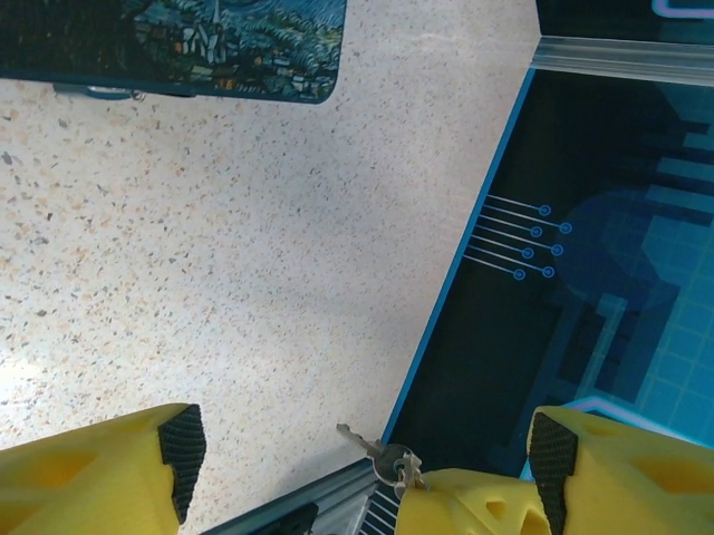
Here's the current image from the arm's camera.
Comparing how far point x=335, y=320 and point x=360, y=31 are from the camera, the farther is point x=335, y=320.
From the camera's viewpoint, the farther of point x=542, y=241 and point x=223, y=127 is point x=542, y=241.
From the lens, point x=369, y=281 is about 473 mm away.
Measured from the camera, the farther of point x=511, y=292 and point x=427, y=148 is point x=511, y=292.
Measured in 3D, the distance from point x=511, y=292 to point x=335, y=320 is 367 mm.
